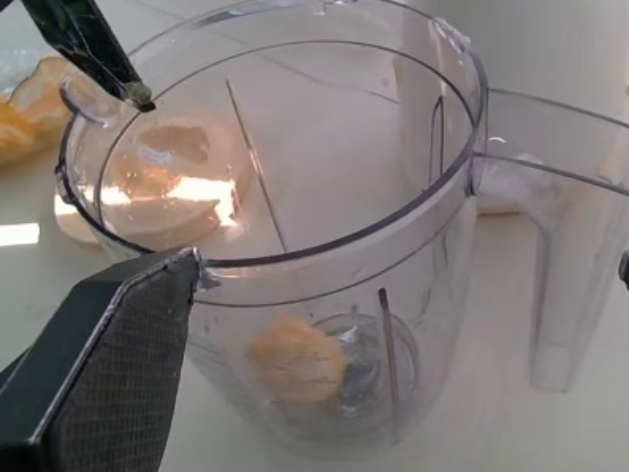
Depth-wise, point (390, 239) or point (438, 252): which comes first?
Out of point (390, 239) and point (438, 252), closest to the camera is point (390, 239).

Measure point (438, 252) to point (479, 100), straight line. (in centimeters)
Point (438, 252) and point (479, 100) are 4.7 centimeters apart.

Which is at less depth: point (371, 292) or point (195, 21)?
Of point (195, 21) and point (371, 292), the one nearer the lens is point (371, 292).

How far from the camera would you say point (116, 319) is? (in centimeters)
Point (116, 319) sits 7.2 centimeters from the camera.

In three-dimensional space, how far apart are point (116, 319) and point (390, 239)? (in centimeters)
The straight-line distance between point (116, 319) and point (390, 239) is 9.0 centimeters.

